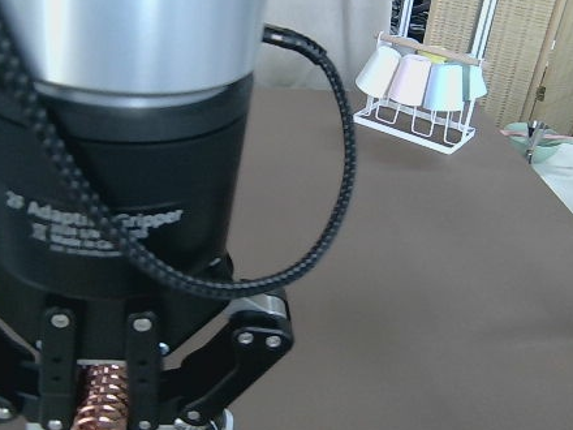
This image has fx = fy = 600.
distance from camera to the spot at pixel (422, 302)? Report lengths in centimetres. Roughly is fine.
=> 79
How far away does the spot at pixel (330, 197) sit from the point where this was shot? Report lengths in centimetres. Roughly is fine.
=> 101
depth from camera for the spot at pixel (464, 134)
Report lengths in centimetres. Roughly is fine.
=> 122
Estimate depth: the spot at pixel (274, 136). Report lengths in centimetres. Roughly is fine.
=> 120
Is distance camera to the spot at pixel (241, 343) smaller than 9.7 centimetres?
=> no
